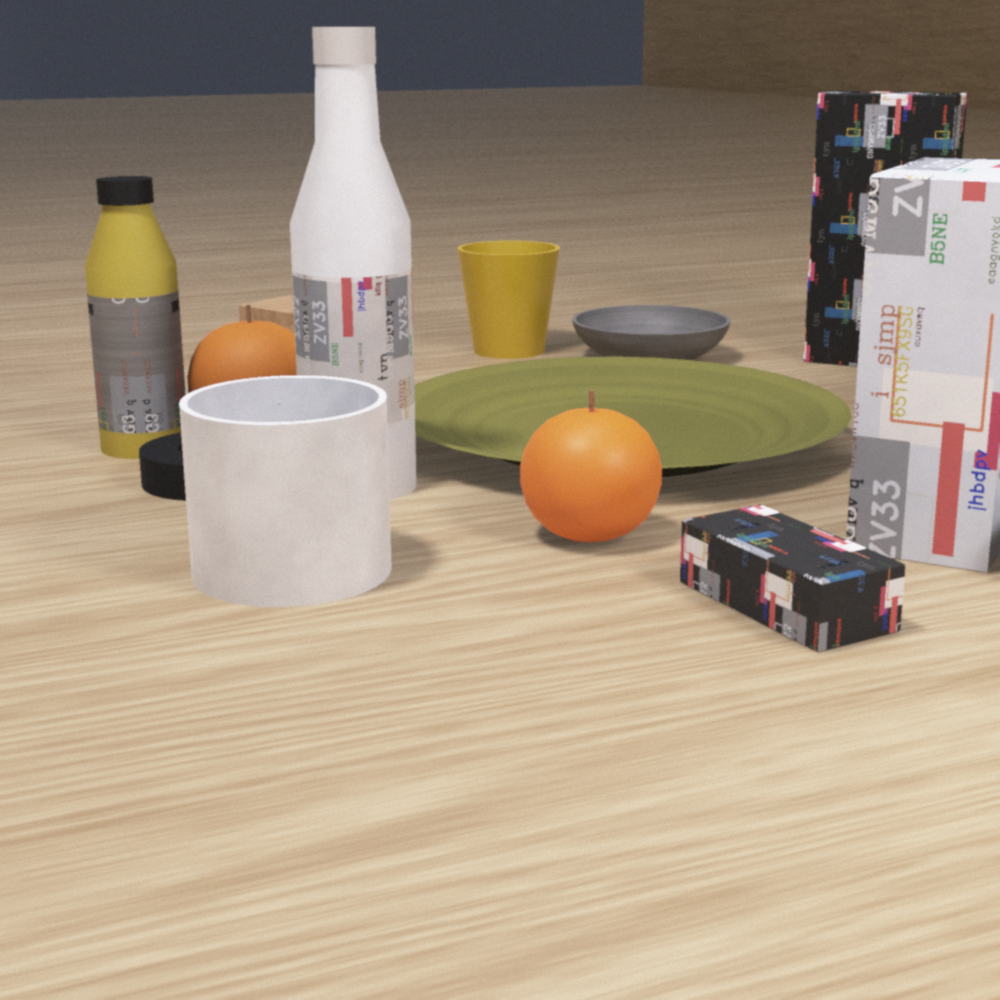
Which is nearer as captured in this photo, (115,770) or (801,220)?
(115,770)

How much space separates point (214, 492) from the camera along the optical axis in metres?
0.630

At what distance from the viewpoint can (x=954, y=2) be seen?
413.0cm

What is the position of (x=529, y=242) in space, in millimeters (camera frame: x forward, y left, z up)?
(1133, -22, 192)

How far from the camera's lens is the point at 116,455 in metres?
0.856

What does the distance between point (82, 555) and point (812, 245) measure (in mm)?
582

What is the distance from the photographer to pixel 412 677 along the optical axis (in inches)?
22.35

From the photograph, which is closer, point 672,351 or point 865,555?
point 865,555

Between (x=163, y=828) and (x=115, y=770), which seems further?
(x=115, y=770)

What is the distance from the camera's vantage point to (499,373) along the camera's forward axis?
3.201 feet

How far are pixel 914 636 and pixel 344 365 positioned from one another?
0.308 meters

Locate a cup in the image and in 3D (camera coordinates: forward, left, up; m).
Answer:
[508, 295], at (1.081, -0.006, 0.145)

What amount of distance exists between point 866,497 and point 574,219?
1.237 meters

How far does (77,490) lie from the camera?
0.797 metres

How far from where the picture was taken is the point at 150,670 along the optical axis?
0.575 m

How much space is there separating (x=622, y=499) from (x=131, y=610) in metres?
0.219

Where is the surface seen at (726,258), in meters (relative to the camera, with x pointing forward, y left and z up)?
(1.560, -0.232, 0.248)

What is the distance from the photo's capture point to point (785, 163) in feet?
8.483
